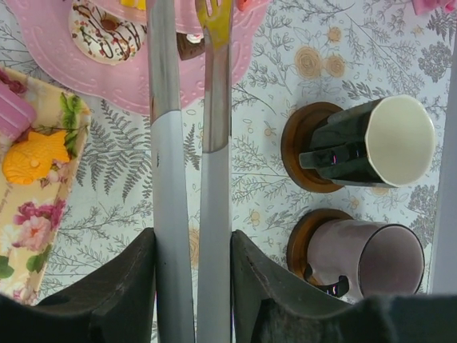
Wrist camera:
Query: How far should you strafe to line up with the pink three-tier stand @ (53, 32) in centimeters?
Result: 12.8 cm to the left.
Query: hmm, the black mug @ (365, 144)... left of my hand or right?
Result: Right.
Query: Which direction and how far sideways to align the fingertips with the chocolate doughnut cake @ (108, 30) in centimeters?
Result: 7.6 cm to the left.
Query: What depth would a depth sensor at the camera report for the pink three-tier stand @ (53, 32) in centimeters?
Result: Around 31.1 cm.
